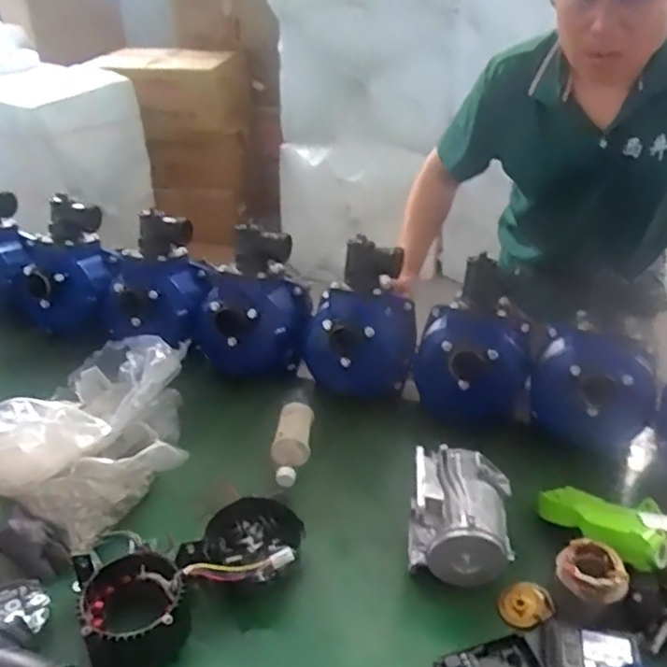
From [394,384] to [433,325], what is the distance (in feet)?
0.48

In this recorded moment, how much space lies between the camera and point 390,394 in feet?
4.17

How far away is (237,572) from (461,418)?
1.694 feet

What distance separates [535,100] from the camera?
1175 millimetres

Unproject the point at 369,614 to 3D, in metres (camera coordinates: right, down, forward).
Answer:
(0.051, 0.402, 0.946)

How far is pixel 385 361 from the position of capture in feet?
4.04

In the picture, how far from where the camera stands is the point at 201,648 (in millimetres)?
878

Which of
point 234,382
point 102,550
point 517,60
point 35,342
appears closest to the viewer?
point 102,550

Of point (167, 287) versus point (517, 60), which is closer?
point (517, 60)

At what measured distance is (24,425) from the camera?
1.07m

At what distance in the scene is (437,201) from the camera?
1.41 m

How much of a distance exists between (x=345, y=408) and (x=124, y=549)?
0.48 m

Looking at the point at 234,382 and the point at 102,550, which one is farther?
the point at 234,382

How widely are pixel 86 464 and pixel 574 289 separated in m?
0.94

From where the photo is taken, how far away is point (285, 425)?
116.2 centimetres

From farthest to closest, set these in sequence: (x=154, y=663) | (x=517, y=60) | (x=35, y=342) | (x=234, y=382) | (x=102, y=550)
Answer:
(x=35, y=342) > (x=234, y=382) > (x=517, y=60) > (x=102, y=550) > (x=154, y=663)

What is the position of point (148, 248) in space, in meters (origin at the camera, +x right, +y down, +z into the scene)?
(-0.384, -0.175, 1.370)

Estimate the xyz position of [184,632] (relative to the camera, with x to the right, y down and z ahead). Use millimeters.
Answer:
(-201, 405, 893)

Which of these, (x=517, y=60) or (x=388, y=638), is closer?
(x=388, y=638)

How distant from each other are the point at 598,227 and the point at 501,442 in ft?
1.43

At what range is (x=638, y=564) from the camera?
881 mm

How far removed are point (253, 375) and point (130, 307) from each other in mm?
297

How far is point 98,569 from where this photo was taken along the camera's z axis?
88.9 cm
